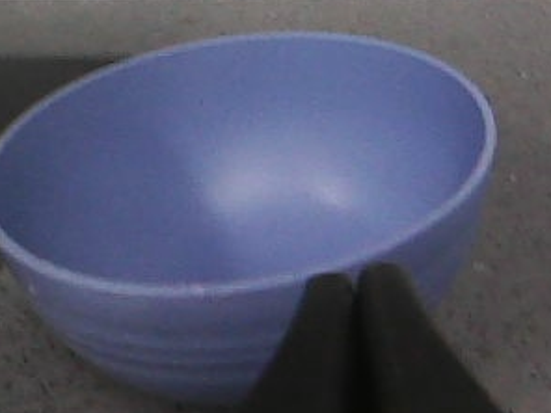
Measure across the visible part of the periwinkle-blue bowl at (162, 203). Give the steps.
Real size ≈ 14.3 cm
Edges: (32, 300), (472, 84)
Size in the image = √((472 − 32)² + (300 − 84)²) = 490 px
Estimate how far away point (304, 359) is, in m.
0.09
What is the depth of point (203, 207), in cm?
34.0
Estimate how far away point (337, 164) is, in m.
0.34
